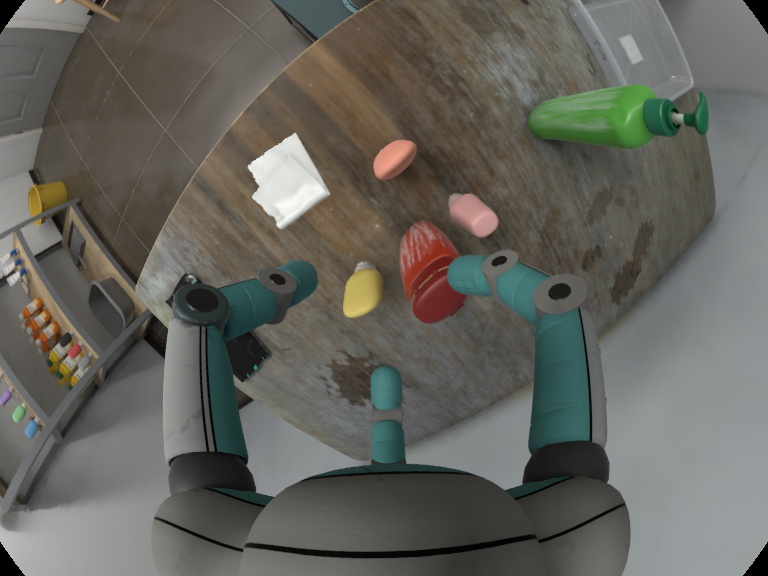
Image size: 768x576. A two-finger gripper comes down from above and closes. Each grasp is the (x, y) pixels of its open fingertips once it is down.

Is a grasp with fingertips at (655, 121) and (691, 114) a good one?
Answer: Yes

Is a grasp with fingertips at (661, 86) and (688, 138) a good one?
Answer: Yes

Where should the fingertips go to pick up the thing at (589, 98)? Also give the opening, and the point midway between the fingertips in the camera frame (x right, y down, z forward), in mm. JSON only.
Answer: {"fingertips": [[659, 88], [682, 150]], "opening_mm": 55, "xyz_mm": [215, -125, 96]}

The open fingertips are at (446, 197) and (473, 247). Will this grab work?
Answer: No

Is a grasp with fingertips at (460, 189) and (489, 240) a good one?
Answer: Yes

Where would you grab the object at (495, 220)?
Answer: [[469, 184], [479, 245]]

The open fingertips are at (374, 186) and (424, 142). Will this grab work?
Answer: Yes

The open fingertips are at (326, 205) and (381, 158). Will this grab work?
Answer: No

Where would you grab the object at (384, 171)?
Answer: [[380, 142], [408, 175]]

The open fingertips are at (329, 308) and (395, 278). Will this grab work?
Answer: No

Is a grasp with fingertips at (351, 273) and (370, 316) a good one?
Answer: Yes

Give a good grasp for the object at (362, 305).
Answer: [[332, 283], [395, 307]]

